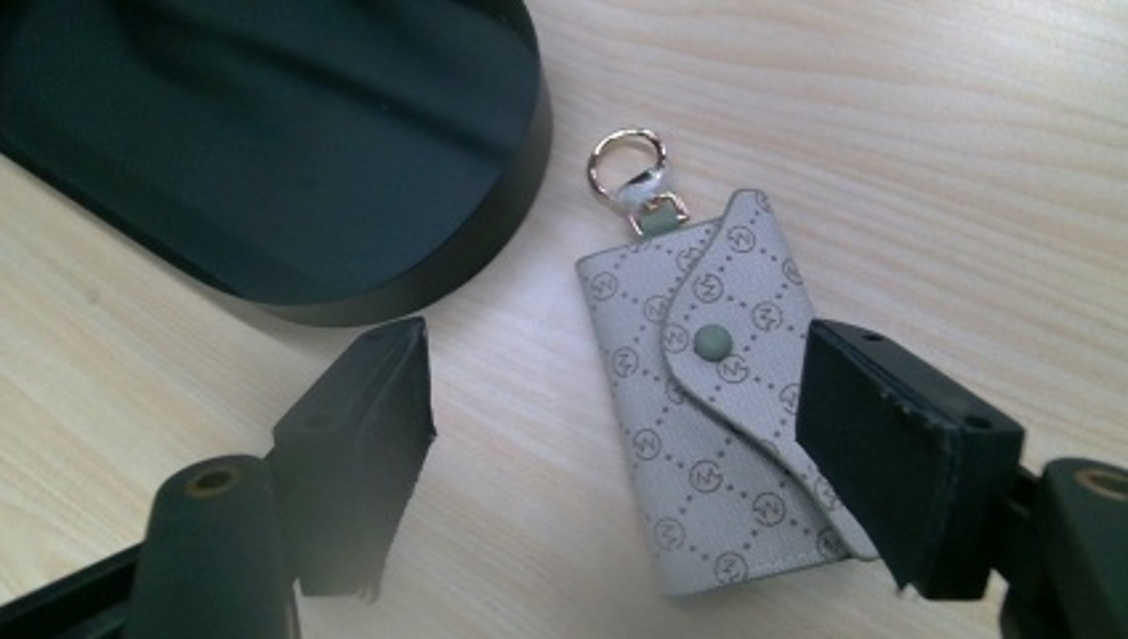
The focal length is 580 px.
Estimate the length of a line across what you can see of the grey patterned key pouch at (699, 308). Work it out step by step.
Real size ≈ 14.2 cm
Opposite edges: (653, 133), (769, 573)
Size in pixels = √((769 − 653)² + (573 − 133)²) = 455 px
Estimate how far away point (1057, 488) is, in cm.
6.1
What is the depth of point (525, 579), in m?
0.173
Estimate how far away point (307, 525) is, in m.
0.071
